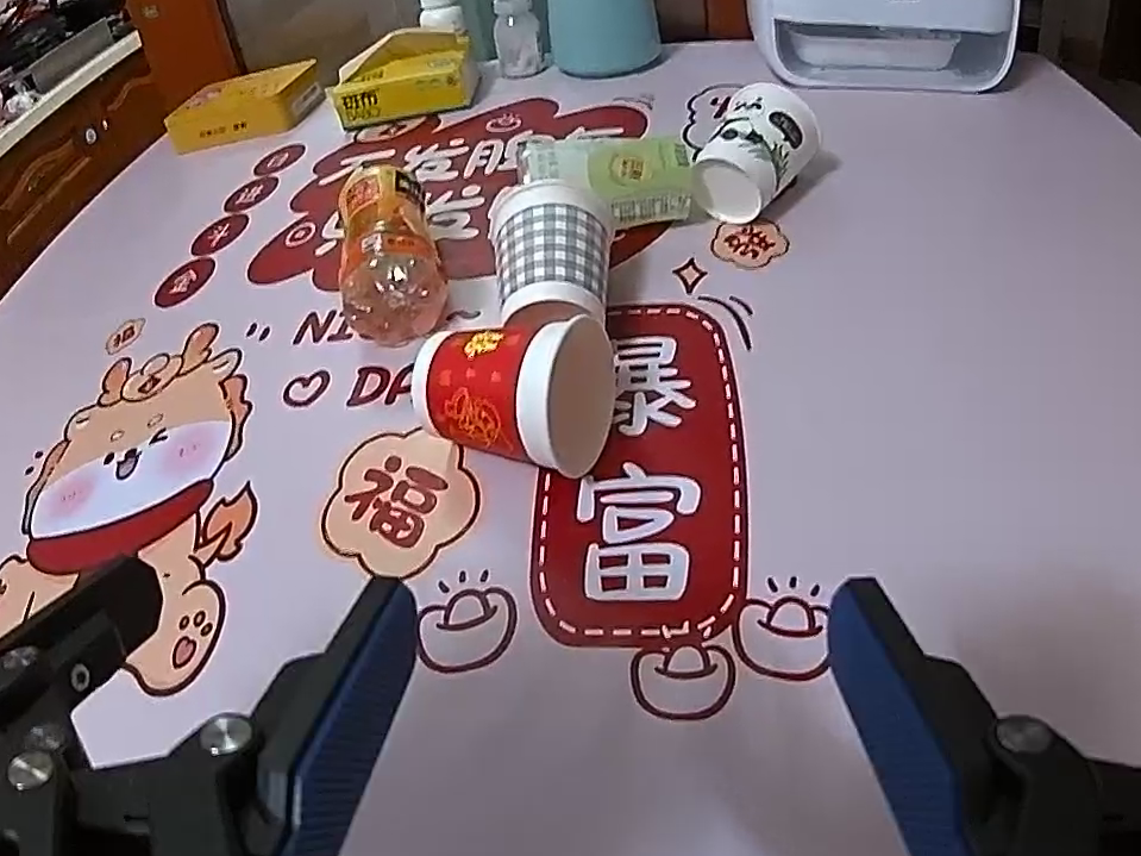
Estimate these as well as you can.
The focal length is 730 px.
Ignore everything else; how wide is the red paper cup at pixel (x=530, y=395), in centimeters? 5.8 cm.
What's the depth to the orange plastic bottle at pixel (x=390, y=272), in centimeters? 38.6 cm.
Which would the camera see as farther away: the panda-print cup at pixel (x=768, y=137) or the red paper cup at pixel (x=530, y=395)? The panda-print cup.
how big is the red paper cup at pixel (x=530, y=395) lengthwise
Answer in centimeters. 9.1 cm.
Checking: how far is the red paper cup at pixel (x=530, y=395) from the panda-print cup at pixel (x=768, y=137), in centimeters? 26.0 cm.
